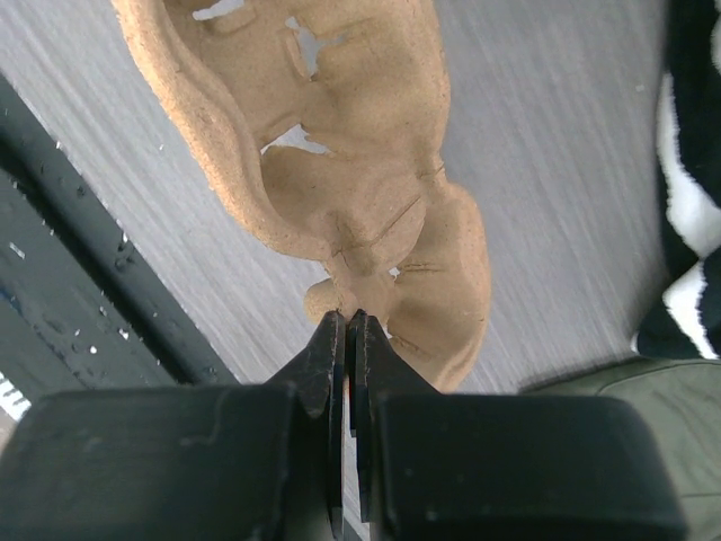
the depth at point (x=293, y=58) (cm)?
14 cm
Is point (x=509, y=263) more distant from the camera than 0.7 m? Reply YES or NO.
NO
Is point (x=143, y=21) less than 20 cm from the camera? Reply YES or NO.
YES
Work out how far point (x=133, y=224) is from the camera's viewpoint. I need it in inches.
12 in
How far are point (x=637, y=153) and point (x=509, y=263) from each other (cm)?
12 cm
